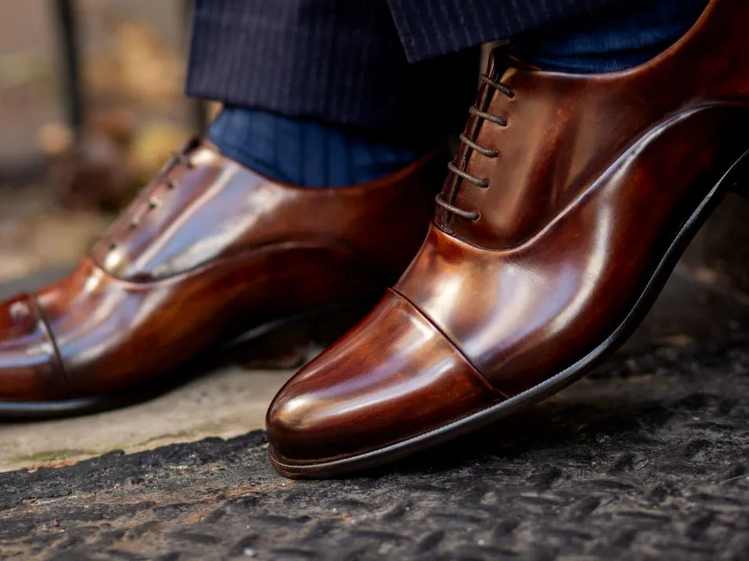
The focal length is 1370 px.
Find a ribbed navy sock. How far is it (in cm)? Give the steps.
Location: (304, 149)
Edge pixels: (207, 132), (414, 161)
Size in the image = sqrt((414 - 207)**2 + (161 - 132)**2) = 209 px
True size ~ 10.3 cm
Depth = focal length * true size / size in the image = 1370 * 10.3 / 209 = 67.5 cm
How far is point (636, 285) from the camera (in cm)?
56.0
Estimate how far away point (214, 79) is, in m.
0.69
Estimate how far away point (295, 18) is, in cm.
66.9
